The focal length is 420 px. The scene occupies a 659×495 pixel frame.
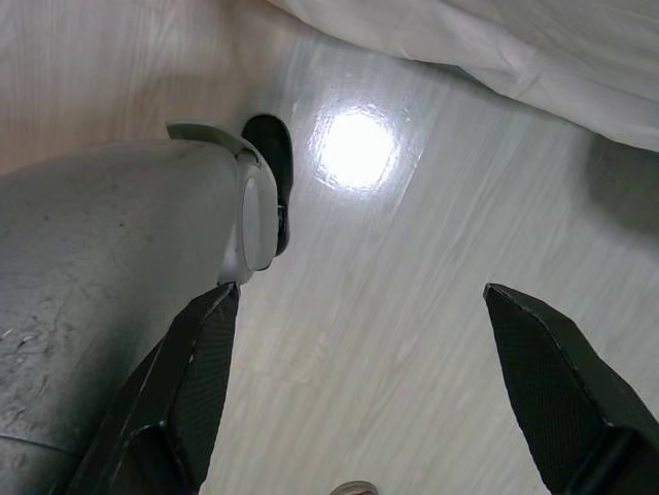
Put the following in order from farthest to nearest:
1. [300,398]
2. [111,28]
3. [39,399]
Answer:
[300,398], [111,28], [39,399]

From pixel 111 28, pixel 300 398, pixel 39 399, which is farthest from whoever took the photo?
pixel 300 398

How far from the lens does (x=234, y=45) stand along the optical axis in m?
0.510

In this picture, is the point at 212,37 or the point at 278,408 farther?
the point at 278,408

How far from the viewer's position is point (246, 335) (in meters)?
0.648

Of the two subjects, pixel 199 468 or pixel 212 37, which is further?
pixel 212 37

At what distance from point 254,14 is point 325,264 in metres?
0.335

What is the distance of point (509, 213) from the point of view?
59.4cm

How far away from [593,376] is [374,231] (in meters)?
0.525

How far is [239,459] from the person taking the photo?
72.8 centimetres

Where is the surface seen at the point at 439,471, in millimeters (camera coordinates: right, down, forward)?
(208, 433, 781)

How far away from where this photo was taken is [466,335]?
66.2cm

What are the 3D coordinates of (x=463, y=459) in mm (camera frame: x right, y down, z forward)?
(252, 406, 774)

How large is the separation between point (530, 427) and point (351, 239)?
0.513 meters

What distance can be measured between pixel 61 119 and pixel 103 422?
585 millimetres

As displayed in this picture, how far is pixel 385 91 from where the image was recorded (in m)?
0.534

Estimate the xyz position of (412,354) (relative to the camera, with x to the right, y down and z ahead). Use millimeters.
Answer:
(137, 184, 682)

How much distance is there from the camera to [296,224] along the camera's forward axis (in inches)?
23.15

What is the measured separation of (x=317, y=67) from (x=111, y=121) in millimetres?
272

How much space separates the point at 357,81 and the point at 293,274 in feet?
0.913

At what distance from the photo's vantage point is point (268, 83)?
525 millimetres

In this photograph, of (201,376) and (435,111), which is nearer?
(201,376)

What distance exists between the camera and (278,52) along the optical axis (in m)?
0.514
